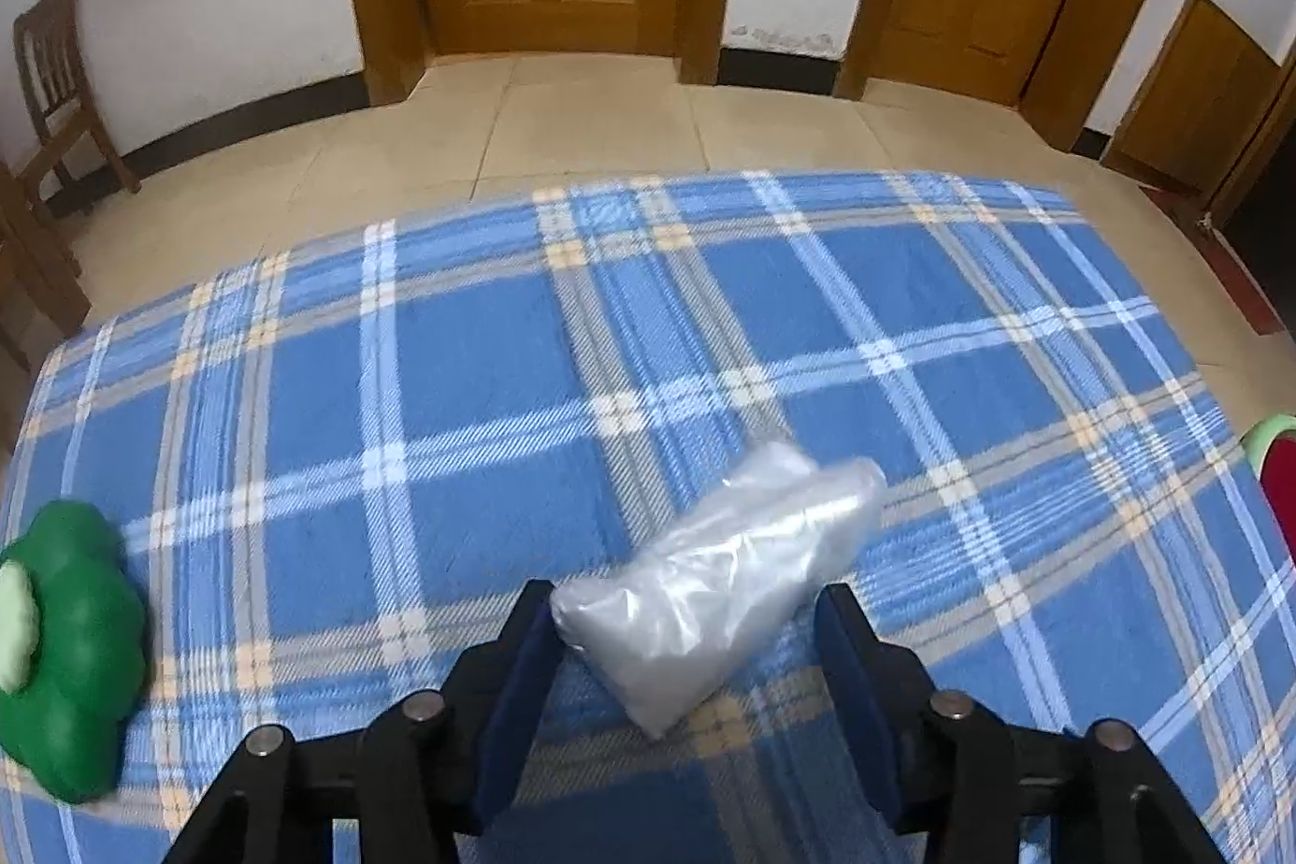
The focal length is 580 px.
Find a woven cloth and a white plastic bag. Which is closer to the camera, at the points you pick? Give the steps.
Woven cloth: at (336, 450), depth ≈ 14.1 cm
White plastic bag: at (679, 619), depth ≈ 10.2 cm
Depths: 10.2 < 14.1
Closer to the camera: white plastic bag
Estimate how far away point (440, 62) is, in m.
1.399
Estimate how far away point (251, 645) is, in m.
0.110
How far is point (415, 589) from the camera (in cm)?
12.5
